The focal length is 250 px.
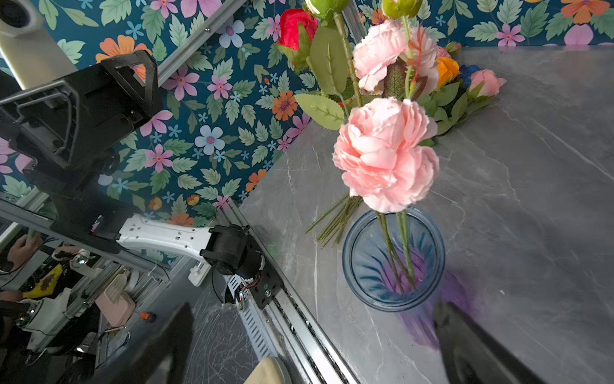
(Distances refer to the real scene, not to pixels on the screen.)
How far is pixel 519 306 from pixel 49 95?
1.816ft

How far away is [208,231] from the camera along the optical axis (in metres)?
0.54

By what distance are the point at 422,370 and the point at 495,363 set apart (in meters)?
0.38

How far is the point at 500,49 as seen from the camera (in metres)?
0.57

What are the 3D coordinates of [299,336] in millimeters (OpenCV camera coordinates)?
(-13, 254, 494)

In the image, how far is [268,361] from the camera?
1.472 feet

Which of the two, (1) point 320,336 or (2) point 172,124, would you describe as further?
(2) point 172,124

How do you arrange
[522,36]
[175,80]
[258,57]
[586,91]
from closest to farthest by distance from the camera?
[586,91]
[522,36]
[175,80]
[258,57]

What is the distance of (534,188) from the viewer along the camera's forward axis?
1.288ft

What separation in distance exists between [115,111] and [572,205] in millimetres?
610

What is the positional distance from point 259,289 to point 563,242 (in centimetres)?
54.4

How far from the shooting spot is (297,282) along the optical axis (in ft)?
1.82

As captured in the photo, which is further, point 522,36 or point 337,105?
point 522,36

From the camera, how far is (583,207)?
0.35 metres

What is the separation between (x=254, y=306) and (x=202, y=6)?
71.5 cm

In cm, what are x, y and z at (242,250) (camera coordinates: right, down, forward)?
(-13.8, 11.7, 55.2)

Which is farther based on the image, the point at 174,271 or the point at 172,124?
the point at 174,271

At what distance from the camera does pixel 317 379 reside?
1.431 ft

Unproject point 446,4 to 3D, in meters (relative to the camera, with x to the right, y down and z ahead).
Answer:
(0.362, -0.457, 0.603)

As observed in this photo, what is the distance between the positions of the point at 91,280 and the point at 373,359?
1.22 meters

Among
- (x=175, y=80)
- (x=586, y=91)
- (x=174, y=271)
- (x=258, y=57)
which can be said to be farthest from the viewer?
(x=174, y=271)

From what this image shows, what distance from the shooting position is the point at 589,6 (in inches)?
16.69

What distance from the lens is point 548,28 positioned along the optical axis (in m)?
0.49
